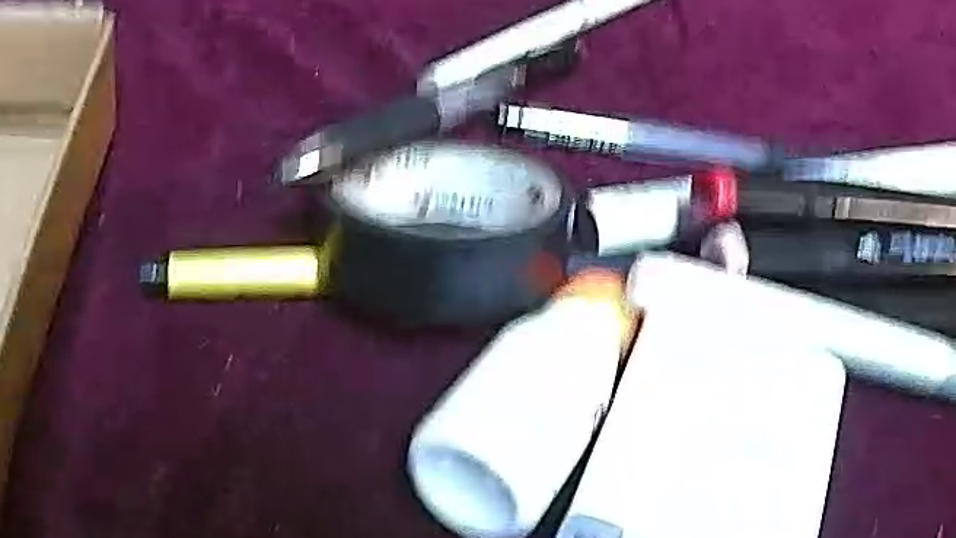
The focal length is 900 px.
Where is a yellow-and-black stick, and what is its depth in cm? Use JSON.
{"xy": [239, 274], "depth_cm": 19.8}
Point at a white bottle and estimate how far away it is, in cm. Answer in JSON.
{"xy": [525, 413], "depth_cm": 15.9}
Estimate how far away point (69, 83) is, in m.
0.215
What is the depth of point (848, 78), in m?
0.318
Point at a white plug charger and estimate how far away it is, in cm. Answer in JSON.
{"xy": [714, 471], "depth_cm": 15.3}
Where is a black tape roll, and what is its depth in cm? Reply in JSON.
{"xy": [451, 231], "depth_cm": 18.7}
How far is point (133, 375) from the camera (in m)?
0.181
